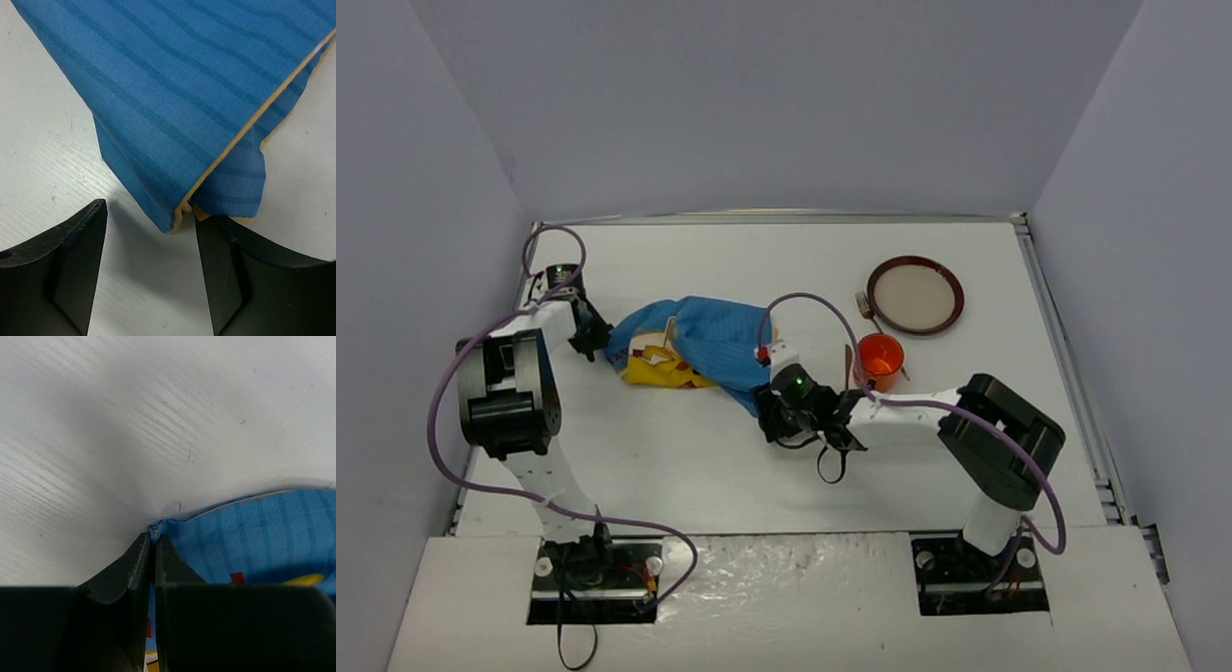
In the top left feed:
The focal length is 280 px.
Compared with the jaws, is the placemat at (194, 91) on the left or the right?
right
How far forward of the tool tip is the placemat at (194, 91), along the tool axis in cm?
3.1 cm
